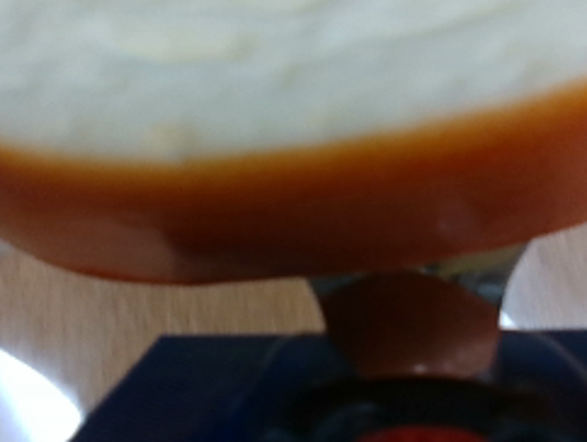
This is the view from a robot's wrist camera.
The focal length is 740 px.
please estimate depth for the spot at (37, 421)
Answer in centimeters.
24.5 centimeters from the camera.
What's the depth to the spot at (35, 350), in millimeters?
The spot at (35, 350) sits about 250 millimeters away.
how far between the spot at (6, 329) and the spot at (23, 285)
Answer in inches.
Approximately 0.6 inches.
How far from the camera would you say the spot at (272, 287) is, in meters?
About 0.248 meters from the camera.
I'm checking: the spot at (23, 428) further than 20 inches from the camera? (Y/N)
N
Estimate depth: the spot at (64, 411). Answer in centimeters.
Around 24.5 centimeters.
